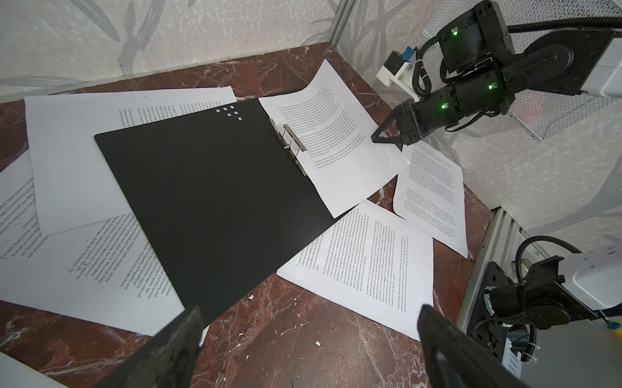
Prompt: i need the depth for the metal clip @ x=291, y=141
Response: 43.6 cm

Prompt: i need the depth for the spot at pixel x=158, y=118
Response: 37.5 cm

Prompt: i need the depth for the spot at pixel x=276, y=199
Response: 38.6 cm

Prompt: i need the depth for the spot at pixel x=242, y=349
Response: 27.5 cm

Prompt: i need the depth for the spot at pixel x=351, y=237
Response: 40.8 cm

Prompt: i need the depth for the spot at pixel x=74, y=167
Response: 29.6 cm

